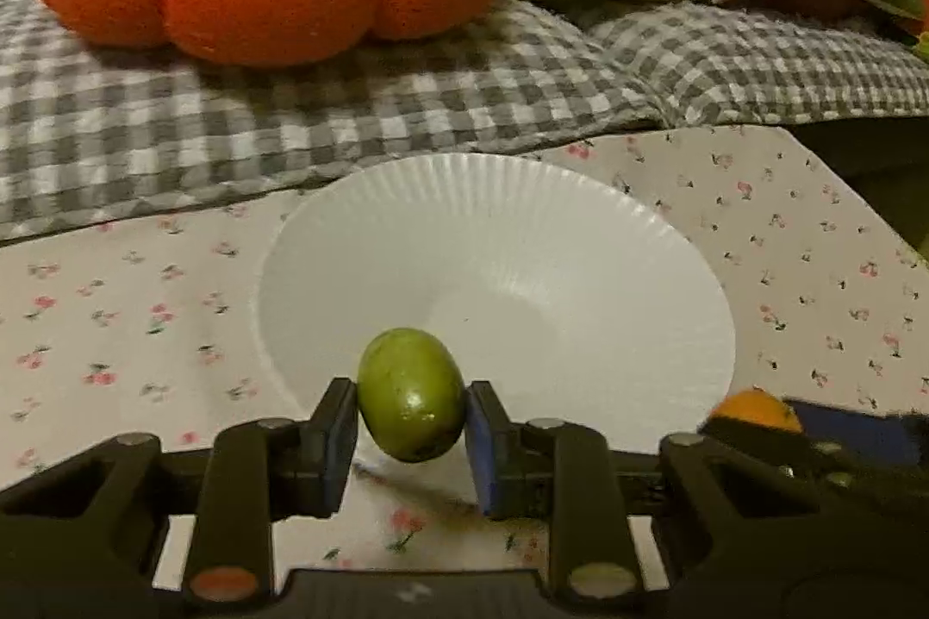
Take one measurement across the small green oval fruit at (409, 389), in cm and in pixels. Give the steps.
Physical span ≈ 3.2 cm
Edge pixels: (405, 328), (415, 461)
Span in pixels = √((415 − 405)² + (461 − 328)²) = 133 px
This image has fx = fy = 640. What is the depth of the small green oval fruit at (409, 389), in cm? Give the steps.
Distance from the camera = focal length × physical span ÷ span in pixels = 640 × 3.2 ÷ 133 = 15.4 cm
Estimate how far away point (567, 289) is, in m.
0.319
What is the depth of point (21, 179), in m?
0.324
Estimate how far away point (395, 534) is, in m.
0.222
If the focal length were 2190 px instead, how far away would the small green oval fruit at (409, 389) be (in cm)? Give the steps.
Distance from the camera = focal length × physical span ÷ span in pixels = 2190 × 3.2 ÷ 133 = 52.7 cm
